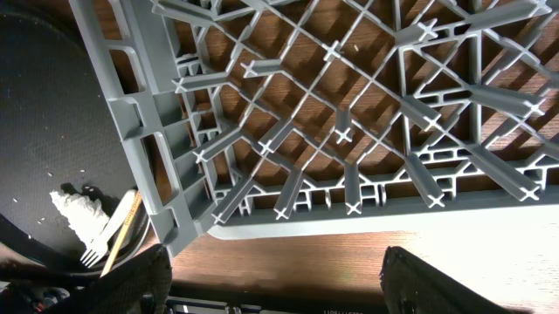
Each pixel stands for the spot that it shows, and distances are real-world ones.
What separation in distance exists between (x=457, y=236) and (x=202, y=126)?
0.940 ft

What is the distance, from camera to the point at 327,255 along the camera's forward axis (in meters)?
0.33

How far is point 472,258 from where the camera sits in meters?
0.29

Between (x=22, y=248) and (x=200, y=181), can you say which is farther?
(x=22, y=248)

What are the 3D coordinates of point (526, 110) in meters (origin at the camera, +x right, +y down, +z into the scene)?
(0.141, -0.026, 0.159)

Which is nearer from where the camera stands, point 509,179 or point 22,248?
point 509,179

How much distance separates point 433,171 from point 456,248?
9.6 cm

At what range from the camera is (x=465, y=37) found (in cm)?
21.6

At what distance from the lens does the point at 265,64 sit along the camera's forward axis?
0.711ft

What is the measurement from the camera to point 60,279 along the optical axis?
1.471 feet

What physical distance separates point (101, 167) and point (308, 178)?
0.27 m

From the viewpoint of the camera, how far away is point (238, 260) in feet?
1.18

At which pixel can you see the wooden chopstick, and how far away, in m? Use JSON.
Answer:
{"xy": [122, 231], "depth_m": 0.359}

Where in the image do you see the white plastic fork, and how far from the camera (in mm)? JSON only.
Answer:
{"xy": [94, 251], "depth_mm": 408}

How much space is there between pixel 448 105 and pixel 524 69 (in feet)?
0.20

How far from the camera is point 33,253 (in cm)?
43.7

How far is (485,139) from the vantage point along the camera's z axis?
24.0cm

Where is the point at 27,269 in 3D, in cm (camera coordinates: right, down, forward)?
(-41.4, 19.0, 46.6)

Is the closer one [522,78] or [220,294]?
[522,78]
